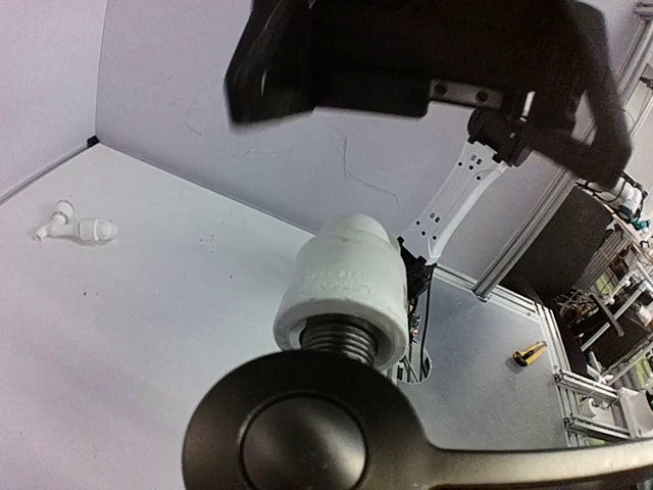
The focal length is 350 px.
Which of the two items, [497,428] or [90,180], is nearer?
[497,428]

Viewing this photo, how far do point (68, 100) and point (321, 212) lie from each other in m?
0.651

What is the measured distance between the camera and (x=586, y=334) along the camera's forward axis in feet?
4.587

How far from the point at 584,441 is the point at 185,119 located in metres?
1.119

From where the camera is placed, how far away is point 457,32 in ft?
0.376

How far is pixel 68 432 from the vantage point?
0.294 metres

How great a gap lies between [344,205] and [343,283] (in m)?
0.652

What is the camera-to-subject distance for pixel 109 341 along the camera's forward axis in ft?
1.332

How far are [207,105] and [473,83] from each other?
2.127ft

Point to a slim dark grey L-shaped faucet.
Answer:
[306,434]

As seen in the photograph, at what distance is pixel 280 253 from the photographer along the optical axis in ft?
2.177

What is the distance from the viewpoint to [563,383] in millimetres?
599

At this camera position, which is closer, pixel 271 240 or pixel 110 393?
pixel 110 393

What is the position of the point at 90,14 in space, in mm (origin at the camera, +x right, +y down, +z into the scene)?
(-500, -492, 538)

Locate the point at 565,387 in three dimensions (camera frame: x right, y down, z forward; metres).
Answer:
(0.560, 0.335, 0.598)

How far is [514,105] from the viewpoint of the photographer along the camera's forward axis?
0.132m

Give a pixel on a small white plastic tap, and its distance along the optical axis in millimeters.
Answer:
(78, 228), 483 millimeters

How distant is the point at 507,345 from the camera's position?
65.7 centimetres

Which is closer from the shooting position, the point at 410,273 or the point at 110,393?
the point at 110,393
